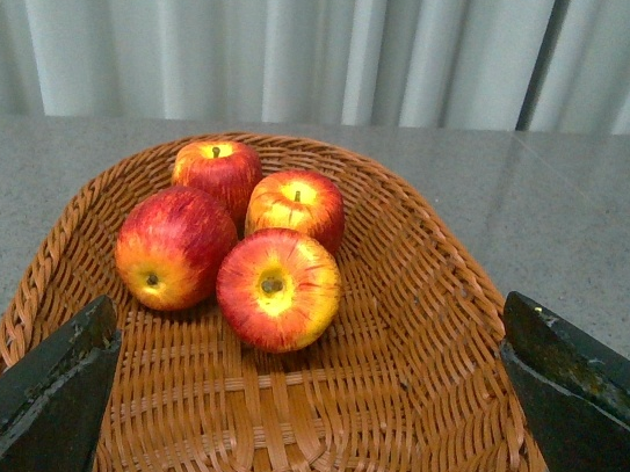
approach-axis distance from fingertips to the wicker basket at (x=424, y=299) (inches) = 5.0
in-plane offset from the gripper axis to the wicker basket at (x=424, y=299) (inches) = 3.4 right, then 4.5 down
